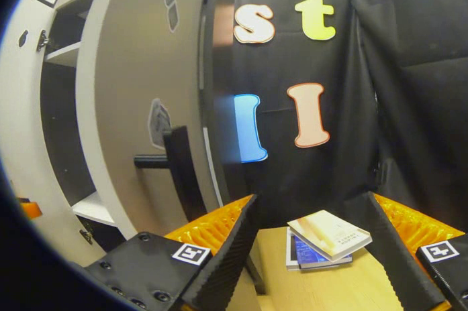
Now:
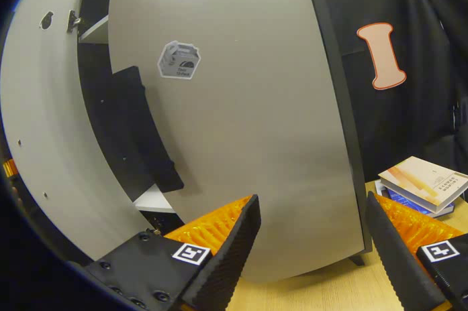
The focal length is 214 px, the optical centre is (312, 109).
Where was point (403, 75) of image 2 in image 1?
[326, 135]
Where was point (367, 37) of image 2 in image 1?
[296, 96]
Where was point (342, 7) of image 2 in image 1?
[279, 63]
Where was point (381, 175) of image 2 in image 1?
[290, 224]
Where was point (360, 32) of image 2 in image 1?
[290, 91]
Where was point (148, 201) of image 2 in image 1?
[83, 210]
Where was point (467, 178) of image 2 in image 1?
[370, 237]
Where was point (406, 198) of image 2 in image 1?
[308, 246]
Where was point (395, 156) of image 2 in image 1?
[307, 208]
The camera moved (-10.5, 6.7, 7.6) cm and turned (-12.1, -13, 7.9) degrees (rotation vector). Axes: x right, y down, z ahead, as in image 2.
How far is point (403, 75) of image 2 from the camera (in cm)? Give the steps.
In image 1: (326, 135)
Lens distortion: too large to triangulate
Depth by eye ≈ 83.7 cm
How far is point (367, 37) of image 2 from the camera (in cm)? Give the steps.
In image 1: (296, 96)
Lens distortion: too large to triangulate
Depth by eye ≈ 78.2 cm
